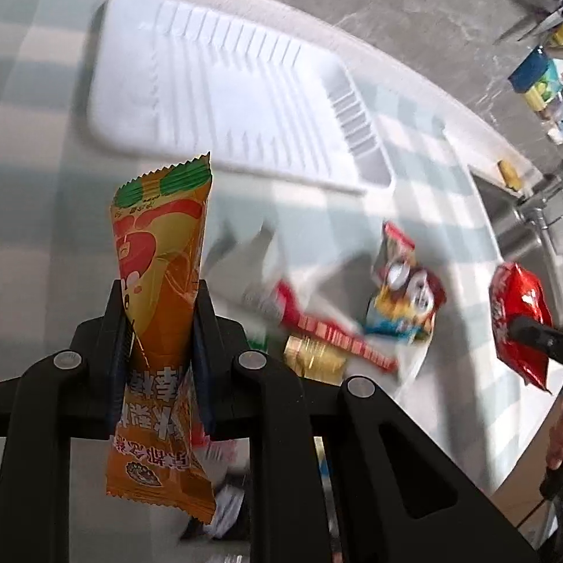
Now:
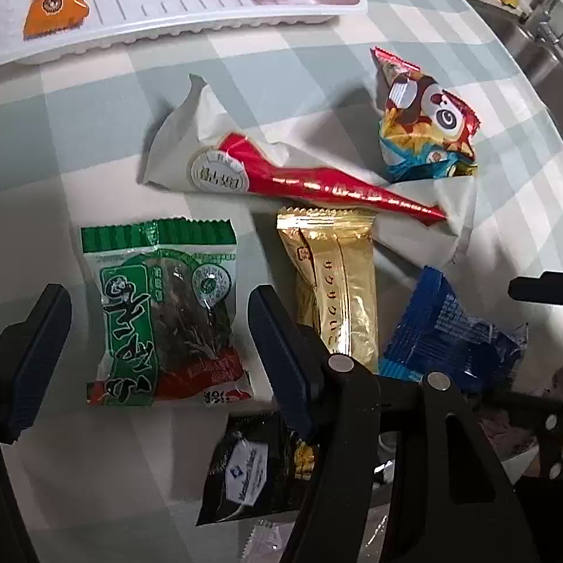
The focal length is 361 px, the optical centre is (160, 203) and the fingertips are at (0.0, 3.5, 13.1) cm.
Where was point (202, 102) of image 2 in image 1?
[269, 251]
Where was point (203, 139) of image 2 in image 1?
[264, 281]
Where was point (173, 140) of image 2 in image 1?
[237, 269]
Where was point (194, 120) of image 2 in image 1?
[261, 263]
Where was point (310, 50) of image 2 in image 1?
[339, 212]
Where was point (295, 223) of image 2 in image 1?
[297, 348]
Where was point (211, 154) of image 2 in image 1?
[266, 293]
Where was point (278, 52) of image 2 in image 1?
[316, 208]
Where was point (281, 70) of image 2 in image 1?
[315, 224]
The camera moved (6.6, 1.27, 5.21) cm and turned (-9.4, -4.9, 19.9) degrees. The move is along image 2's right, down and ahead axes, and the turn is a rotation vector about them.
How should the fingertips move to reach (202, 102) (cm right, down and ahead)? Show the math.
Same point in image 1: (269, 251)
Lens distortion: small
Corrected for the turn = (269, 251) rotated by (9.4, 4.9, -19.9) degrees = (303, 147)
Shift in x = 303 - 202 = 101 px
Pixels from centre = 303 - 160 = 143 px
Depth = (focal length * move right - pixels from centre * move ahead) / shift = (361 * 6.6 - 143 * 5.21) / 101 = (2382.6 - 745.03) / 101 = 1637.57 / 101 = 16.2 cm
Right of the camera ~ 1.9 cm
Down from the camera ~ -4.7 cm
Offset = (right, down, depth) - fingertips = (1.9, -4.7, 16.2) - (0.0, 3.5, 13.1) = (1.9, -8.2, 3.1) cm
Between the fingers? no
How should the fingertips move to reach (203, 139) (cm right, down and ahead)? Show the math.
Same point in image 1: (264, 281)
Lens distortion: small
Corrected for the turn = (264, 281) rotated by (9.4, 4.9, -19.9) degrees = (307, 177)
Shift in x = 307 - 203 = 104 px
Pixels from centre = 307 - 160 = 147 px
Depth = (focal length * move right - pixels from centre * move ahead) / shift = (361 * 6.6 - 147 * 5.21) / 104 = (2382.6 - 765.87) / 104 = 1616.73 / 104 = 15.5 cm
Right of the camera = (x - centre x) * depth / focal length = (203 - 160) * 15.5 / 361 = 1.8 cm
Down from the camera = (y - centre y) * depth / focal length = (139 - 203) * 15.5 / 361 = -2.7 cm
Offset = (right, down, depth) - fingertips = (1.8, -2.7, 15.5) - (0.0, 3.5, 13.1) = (1.8, -6.2, 2.4) cm
Between the fingers? no
